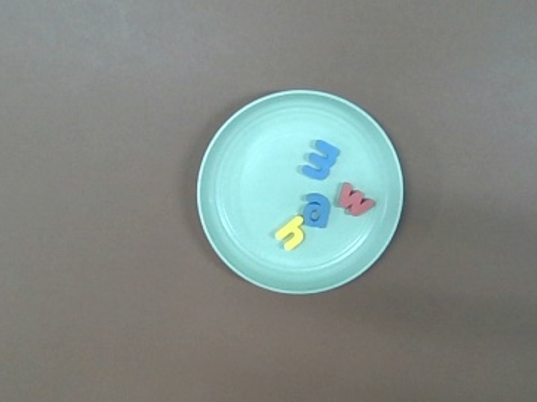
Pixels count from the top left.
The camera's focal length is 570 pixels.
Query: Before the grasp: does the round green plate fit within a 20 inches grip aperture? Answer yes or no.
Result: Yes
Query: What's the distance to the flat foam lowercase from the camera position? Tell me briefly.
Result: About 22.6 inches.
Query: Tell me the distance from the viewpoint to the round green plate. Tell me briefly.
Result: Roughly 22.6 inches from the viewpoint.
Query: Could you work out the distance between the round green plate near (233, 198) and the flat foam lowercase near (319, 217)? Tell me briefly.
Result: It comes to 3.5 inches.
